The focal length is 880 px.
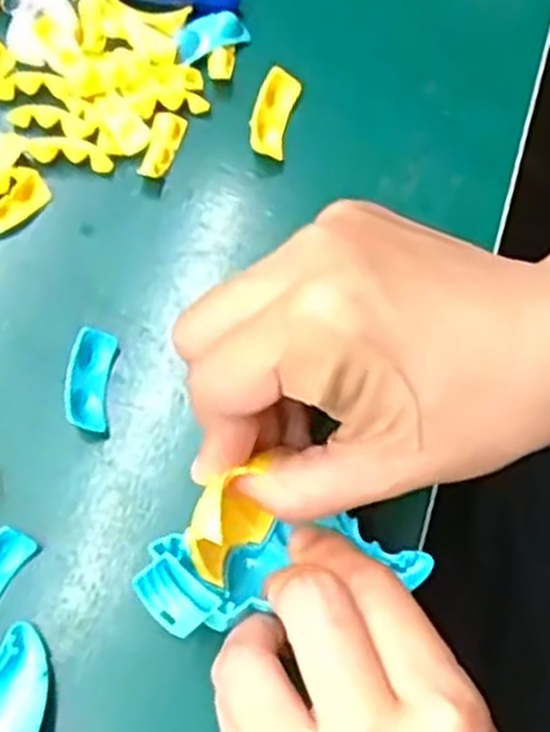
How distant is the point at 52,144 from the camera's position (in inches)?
12.65

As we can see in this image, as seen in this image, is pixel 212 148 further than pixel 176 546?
Yes

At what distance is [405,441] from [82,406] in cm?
11.6

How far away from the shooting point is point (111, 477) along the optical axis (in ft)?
0.938

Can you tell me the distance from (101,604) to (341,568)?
8.4 centimetres

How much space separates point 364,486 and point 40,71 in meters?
0.204

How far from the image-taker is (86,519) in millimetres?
281

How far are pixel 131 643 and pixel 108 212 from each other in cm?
14.9

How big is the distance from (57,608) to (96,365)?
0.079 m

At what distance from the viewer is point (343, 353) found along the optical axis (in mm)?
206

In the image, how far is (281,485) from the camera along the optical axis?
24.2 centimetres

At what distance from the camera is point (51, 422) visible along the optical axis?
29.2 centimetres

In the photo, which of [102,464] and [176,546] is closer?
[176,546]

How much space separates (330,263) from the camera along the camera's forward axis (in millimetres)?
210

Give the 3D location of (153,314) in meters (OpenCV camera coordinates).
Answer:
(-0.041, -0.017, 0.306)

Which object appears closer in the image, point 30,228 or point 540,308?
point 540,308

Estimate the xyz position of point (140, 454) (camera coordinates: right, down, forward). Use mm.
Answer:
(-44, 30, 289)

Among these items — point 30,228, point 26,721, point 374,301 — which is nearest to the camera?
point 374,301

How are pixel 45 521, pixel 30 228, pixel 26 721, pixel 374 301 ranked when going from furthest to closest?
pixel 30 228, pixel 45 521, pixel 26 721, pixel 374 301

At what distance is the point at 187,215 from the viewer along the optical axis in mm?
319

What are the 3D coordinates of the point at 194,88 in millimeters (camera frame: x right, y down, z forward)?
(-29, -101, 332)

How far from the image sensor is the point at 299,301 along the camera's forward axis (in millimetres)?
207
